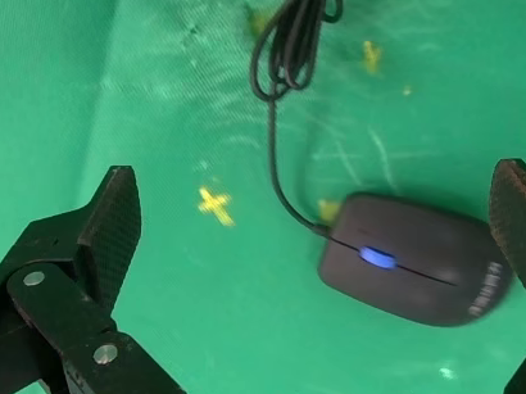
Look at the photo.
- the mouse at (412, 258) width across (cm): 6.0
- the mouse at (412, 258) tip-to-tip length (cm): 9.6
